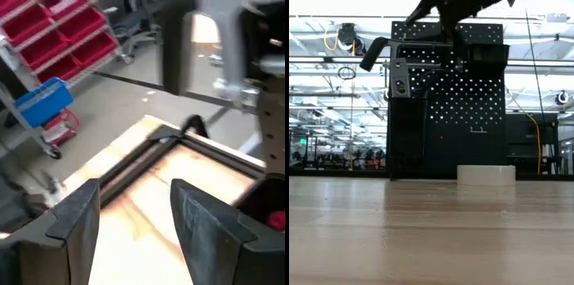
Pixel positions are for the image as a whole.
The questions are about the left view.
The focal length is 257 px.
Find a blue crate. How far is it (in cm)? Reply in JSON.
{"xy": [44, 100], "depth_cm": 245.1}
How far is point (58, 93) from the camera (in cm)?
248.8
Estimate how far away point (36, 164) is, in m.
2.56
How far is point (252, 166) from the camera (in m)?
0.46
